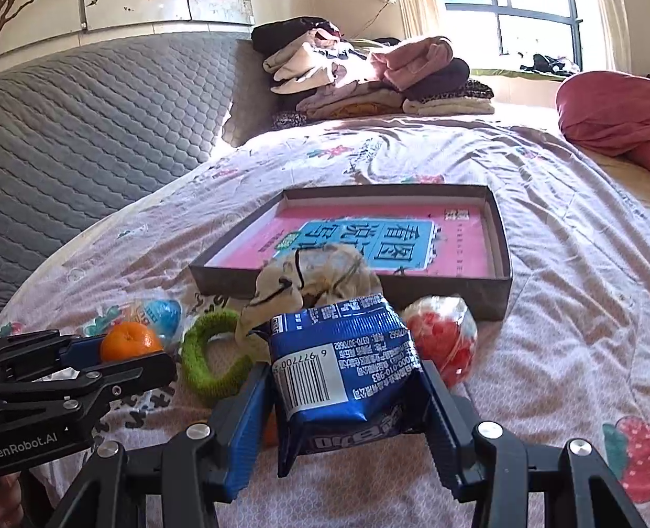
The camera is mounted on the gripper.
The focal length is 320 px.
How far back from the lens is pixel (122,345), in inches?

5.7 in

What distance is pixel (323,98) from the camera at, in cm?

131.0 cm

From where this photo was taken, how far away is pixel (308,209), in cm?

47.2 cm

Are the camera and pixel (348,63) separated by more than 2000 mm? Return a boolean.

False

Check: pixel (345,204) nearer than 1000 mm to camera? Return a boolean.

True

